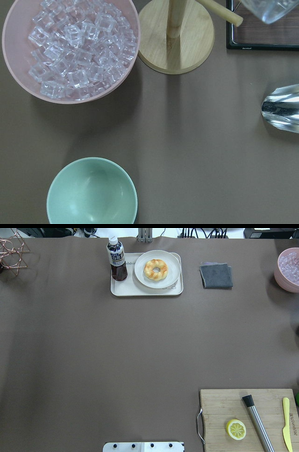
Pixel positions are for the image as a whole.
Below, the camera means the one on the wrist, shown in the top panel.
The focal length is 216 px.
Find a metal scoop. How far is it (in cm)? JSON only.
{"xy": [282, 107], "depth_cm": 36.7}
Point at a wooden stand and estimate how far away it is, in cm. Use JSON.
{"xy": [175, 42], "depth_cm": 39.3}
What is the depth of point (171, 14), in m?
0.320
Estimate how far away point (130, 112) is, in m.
0.392
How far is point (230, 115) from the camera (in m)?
0.388
